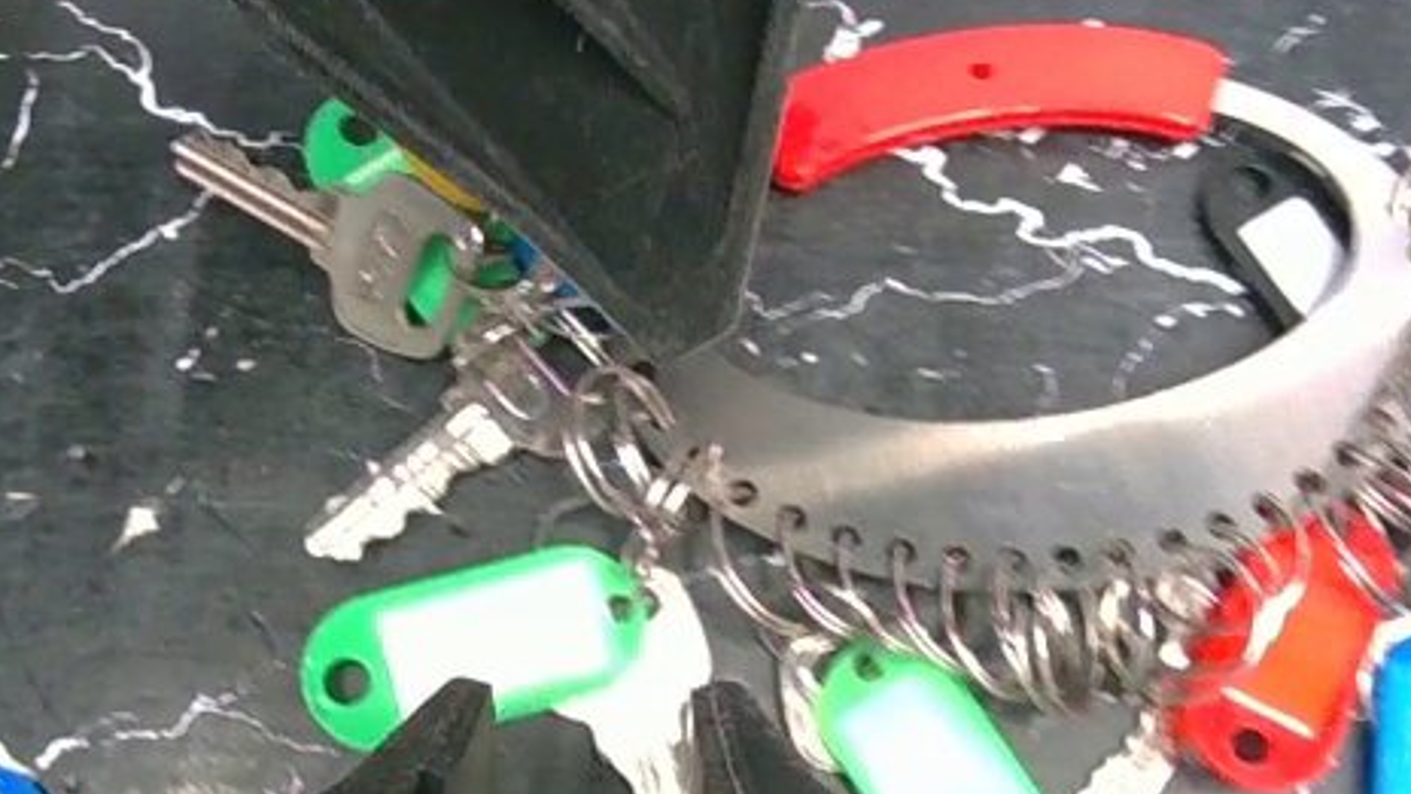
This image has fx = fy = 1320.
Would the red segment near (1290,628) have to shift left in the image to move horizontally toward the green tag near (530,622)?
yes
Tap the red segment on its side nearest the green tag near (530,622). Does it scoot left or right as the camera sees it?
right
